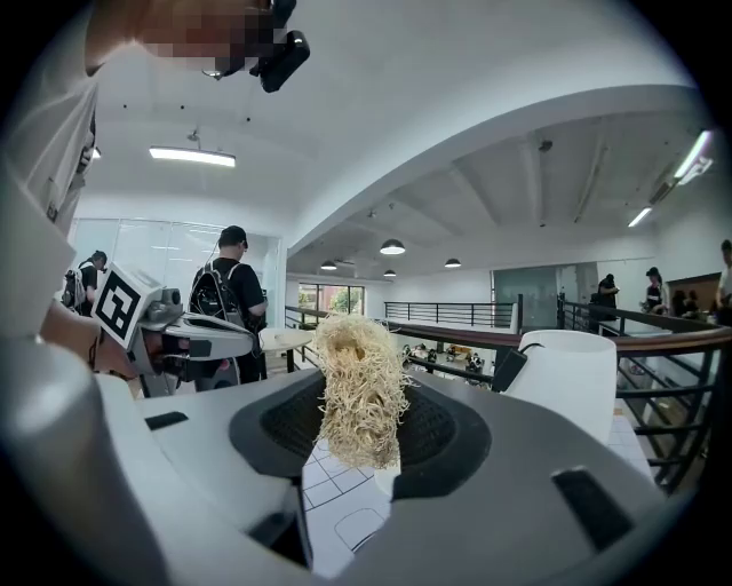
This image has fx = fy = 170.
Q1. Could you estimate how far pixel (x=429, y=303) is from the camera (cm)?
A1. 722.2

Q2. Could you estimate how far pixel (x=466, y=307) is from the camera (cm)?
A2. 627.2

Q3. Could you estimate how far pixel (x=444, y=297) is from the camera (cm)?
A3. 694.7

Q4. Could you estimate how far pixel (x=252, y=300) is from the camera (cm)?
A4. 96.3

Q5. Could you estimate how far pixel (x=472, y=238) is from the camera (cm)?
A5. 581.4

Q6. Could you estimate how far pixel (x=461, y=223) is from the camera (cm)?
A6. 515.4

